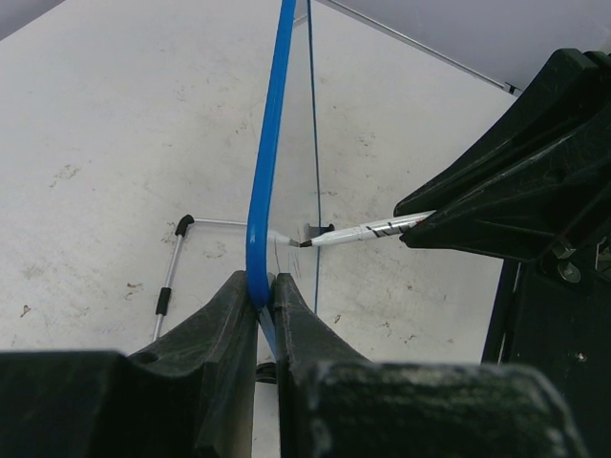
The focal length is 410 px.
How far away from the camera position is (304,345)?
0.268ft

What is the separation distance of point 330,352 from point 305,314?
2.3 centimetres

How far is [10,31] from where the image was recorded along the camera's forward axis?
53.9 cm

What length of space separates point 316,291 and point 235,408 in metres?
0.354

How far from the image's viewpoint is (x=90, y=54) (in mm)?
535

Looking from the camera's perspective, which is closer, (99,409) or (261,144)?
(99,409)

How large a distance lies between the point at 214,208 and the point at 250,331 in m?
0.362

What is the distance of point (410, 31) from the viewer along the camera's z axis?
2.529 ft

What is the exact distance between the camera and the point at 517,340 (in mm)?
465

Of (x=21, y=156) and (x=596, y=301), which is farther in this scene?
(x=596, y=301)

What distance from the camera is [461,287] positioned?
48.6cm

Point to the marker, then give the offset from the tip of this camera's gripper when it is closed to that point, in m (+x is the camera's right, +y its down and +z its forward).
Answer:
[358,232], offset (0.045, -0.017, 0.091)

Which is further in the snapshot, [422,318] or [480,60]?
[480,60]

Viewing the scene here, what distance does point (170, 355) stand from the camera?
7.3 centimetres

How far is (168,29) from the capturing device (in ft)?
1.948

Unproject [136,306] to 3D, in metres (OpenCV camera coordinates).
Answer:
(-0.163, 0.075, 0.387)

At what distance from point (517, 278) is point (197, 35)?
54.7cm

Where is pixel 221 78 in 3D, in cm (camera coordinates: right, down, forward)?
(-11.6, -20.8, 56.8)
